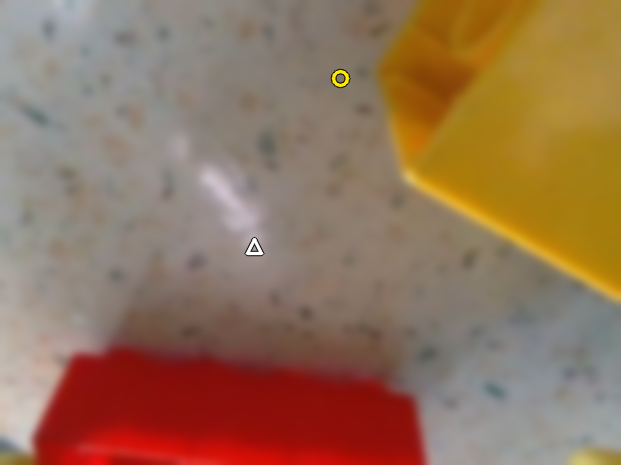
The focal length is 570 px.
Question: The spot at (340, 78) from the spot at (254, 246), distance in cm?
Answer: 3.1 cm

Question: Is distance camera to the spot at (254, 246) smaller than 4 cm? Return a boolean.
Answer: false

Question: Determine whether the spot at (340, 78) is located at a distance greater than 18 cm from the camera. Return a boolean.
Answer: false

